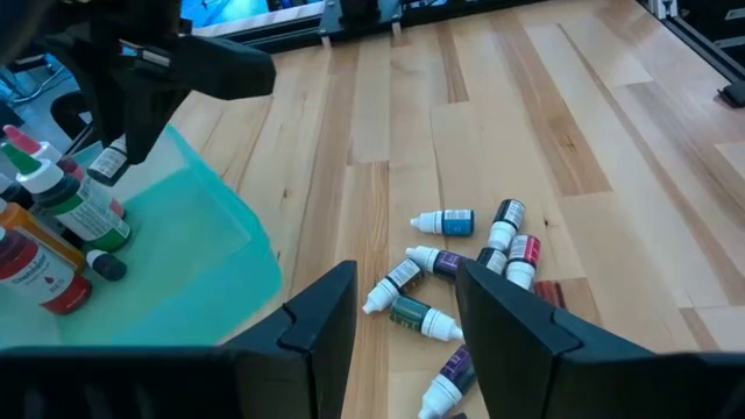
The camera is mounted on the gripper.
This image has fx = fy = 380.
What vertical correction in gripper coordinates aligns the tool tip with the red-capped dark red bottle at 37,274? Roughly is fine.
Down: 9 cm.
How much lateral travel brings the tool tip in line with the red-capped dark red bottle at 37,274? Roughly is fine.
Left: 27 cm.
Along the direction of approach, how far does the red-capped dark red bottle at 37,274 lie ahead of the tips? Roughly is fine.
16 cm.
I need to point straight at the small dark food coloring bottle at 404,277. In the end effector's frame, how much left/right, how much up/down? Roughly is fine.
Right: 1 cm / down: 7 cm.
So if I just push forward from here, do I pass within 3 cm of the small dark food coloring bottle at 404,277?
No.
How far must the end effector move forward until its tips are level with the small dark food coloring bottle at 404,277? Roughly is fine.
13 cm.
